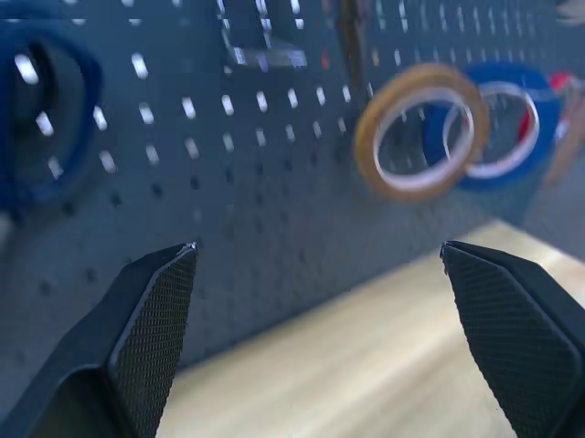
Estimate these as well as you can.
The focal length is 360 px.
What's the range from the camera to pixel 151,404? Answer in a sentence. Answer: From the viewpoint of this photo, pixel 151,404 is 68 millimetres away.
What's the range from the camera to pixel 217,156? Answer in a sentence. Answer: From the viewpoint of this photo, pixel 217,156 is 214 millimetres away.
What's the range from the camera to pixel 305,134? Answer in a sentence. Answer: From the viewpoint of this photo, pixel 305,134 is 239 millimetres away.
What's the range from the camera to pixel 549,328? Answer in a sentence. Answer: From the viewpoint of this photo, pixel 549,328 is 63 millimetres away.
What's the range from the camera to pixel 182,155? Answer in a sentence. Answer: From the viewpoint of this photo, pixel 182,155 is 202 millimetres away.
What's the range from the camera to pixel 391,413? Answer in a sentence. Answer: From the viewpoint of this photo, pixel 391,413 is 307 millimetres away.
